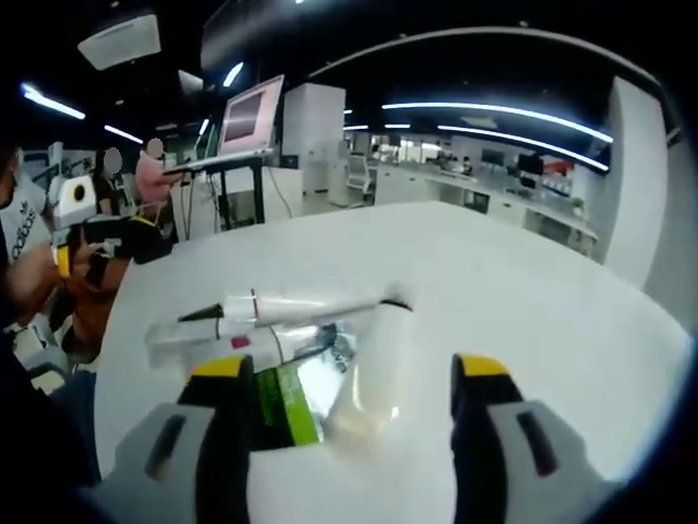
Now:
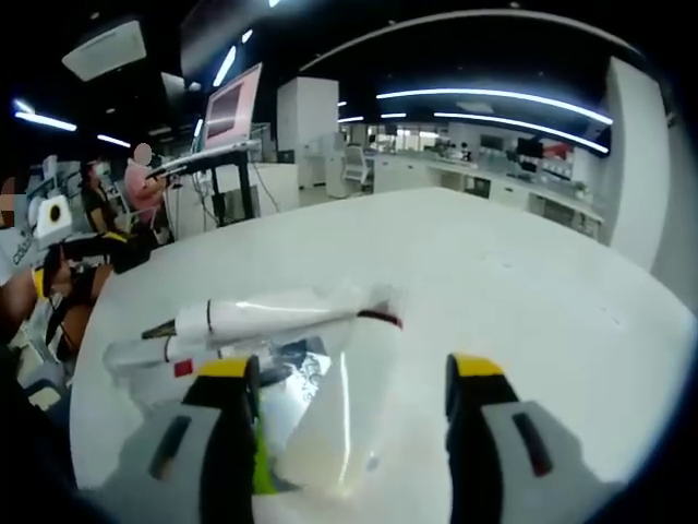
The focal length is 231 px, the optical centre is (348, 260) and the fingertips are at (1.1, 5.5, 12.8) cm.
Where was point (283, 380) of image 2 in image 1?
[318, 354]
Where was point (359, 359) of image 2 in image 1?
[382, 341]
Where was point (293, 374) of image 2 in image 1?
[327, 350]
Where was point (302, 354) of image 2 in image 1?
[333, 334]
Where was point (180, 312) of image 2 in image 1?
[226, 298]
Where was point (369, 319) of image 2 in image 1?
[390, 306]
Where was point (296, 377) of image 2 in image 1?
[329, 352]
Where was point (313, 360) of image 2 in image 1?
[343, 339]
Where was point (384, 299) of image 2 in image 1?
[401, 293]
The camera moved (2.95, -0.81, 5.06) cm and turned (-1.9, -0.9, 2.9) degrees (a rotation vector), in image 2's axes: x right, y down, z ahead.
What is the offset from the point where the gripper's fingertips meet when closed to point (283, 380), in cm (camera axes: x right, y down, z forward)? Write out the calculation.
Match in image 1: (318, 354)
Lens distortion: too large to triangulate
Depth by eye ≈ 14.5 cm
Right of the camera ≈ -4.7 cm
Down from the camera ≈ 8.7 cm
From the fingertips = (right, down, depth) − fingertips = (-4.7, 8.7, 14.5) − (1.1, 5.5, 12.8) = (-5.8, 3.2, 1.7) cm
Would closing now pinch that exact spot? no
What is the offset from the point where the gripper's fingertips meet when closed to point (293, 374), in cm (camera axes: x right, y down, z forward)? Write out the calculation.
Match in image 1: (327, 350)
Lens distortion: too large to triangulate
Depth by eye ≈ 15.0 cm
Right of the camera ≈ -3.9 cm
Down from the camera ≈ 8.4 cm
From the fingertips = (right, down, depth) − fingertips = (-3.9, 8.4, 15.0) − (1.1, 5.5, 12.8) = (-5.0, 2.9, 2.2) cm
Would closing now pinch that exact spot? no
